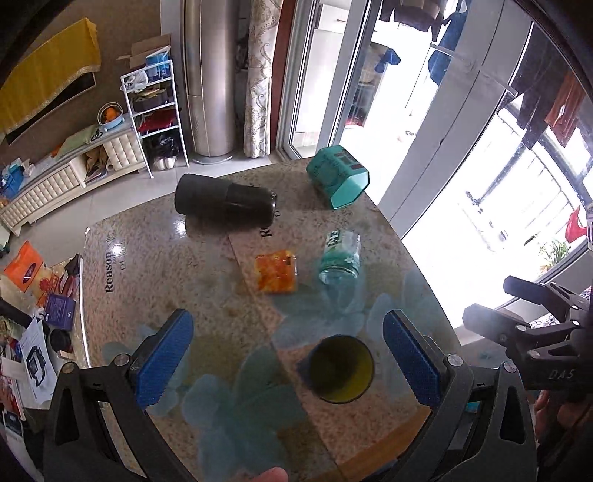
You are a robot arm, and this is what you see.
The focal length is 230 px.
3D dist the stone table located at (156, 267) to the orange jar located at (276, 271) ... 22.2 cm.
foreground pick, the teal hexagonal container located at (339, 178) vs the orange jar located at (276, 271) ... The orange jar.
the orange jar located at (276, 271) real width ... 5.8 cm.
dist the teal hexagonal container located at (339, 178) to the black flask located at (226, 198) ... 20.3 cm.
